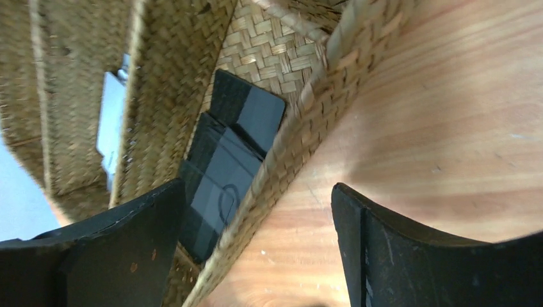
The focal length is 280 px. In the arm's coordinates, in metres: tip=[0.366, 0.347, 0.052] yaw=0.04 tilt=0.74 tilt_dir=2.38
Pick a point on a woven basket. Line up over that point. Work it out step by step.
Woven basket: at (304, 49)
Spot straight below the gripper: (286, 164)
Error right in the picture ≈ 0.010 m
Error up in the picture ≈ 0.069 m
Picture right, in the arm's axes = (cos(yaw), sin(yaw)) = (cos(0.04), sin(0.04)) = (0.999, 0.040)
Picture up, in the arm's axes = (-sin(yaw), cos(yaw)) = (-0.040, 0.999)
Move = error right * picture right + error up * picture up = 0.010 * (0.999, 0.040) + 0.069 * (-0.040, 0.999) = (0.007, 0.069) m
New position = tip + move = (0.366, 0.347) + (0.007, 0.069) = (0.373, 0.416) m
Distance to move = sqrt(0.007^2 + 0.069^2) = 0.069 m
Already lined up (within 0.02 m)? 0.069 >= 0.02, so no
